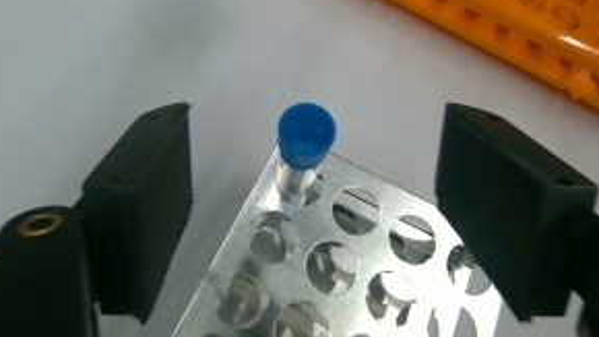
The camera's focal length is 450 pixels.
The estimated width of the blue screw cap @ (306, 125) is 1.6 centimetres.
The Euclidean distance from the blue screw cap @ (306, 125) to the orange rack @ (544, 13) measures 20.8 centimetres.
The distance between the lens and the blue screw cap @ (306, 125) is 12.7 centimetres.
